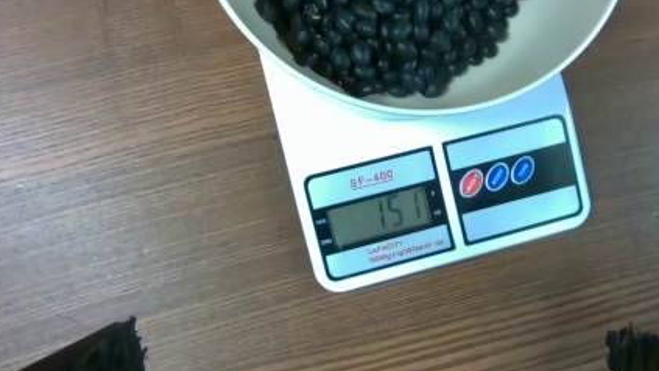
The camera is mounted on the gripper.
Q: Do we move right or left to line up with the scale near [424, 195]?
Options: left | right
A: right
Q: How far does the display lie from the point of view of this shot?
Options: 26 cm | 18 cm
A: 26 cm
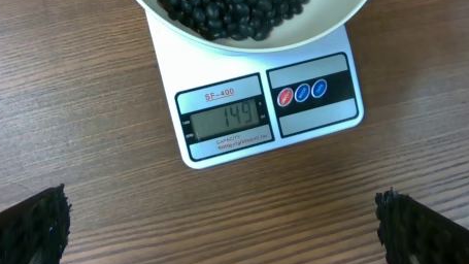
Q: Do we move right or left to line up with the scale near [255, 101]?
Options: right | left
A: right
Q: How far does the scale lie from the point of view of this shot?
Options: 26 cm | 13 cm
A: 26 cm
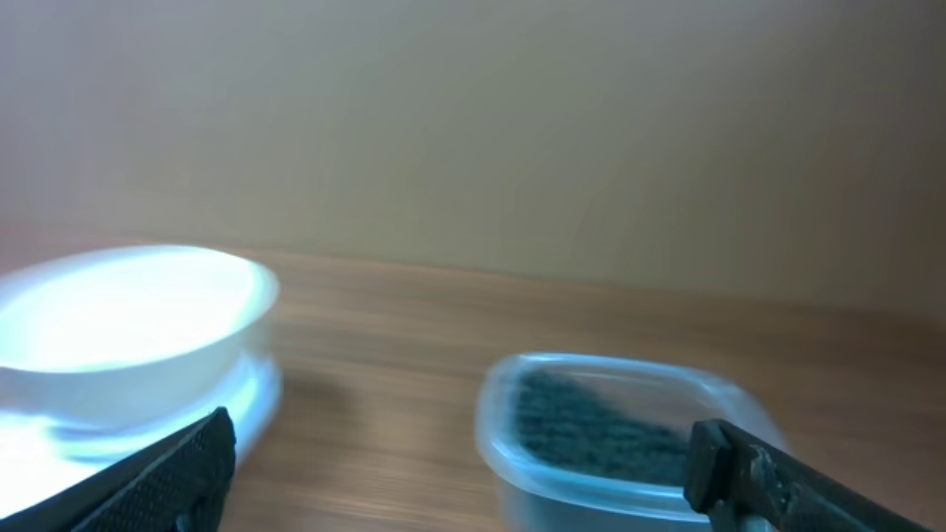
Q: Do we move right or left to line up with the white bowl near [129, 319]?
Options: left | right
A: left
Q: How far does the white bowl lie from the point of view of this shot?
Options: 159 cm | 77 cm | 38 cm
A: 38 cm
